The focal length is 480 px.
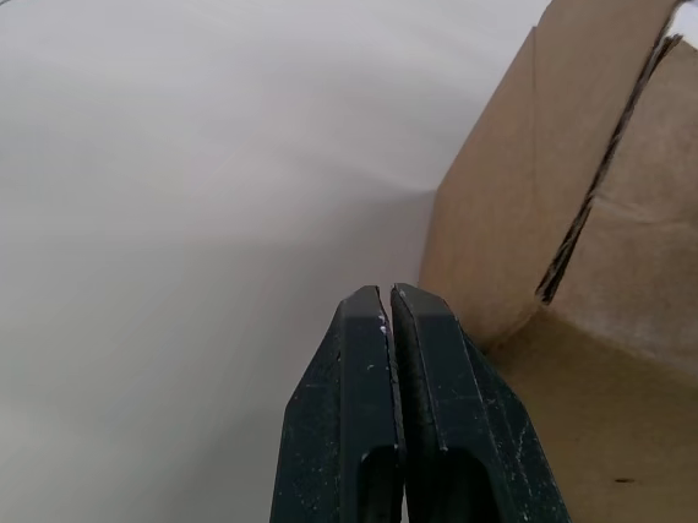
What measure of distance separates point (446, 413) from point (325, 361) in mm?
19

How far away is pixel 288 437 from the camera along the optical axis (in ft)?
0.20

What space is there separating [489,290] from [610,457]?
0.109 ft

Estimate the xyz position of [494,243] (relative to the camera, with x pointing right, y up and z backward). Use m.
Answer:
(0.026, 0.003, -0.086)

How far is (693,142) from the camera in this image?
75 millimetres

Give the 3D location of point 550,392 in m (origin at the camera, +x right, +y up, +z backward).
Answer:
(0.030, -0.019, -0.071)

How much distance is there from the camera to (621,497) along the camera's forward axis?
88 millimetres

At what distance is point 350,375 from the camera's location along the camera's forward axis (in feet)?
0.21

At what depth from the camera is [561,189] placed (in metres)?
0.07

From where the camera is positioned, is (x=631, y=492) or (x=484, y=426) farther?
(x=631, y=492)

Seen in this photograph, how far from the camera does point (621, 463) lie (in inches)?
3.11

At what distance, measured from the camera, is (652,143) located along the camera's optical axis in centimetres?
7.3

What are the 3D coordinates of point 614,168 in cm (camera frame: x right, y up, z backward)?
(3.8, 1.4, -7.0)

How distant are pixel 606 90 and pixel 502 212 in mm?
27

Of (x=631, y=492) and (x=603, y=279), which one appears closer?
(x=603, y=279)

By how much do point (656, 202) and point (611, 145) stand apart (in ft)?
0.05

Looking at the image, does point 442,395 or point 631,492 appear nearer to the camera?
point 442,395

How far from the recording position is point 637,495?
86 millimetres

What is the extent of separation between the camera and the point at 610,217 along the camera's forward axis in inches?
2.61

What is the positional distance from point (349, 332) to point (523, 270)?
27 millimetres

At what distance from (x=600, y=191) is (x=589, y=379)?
1.01 inches
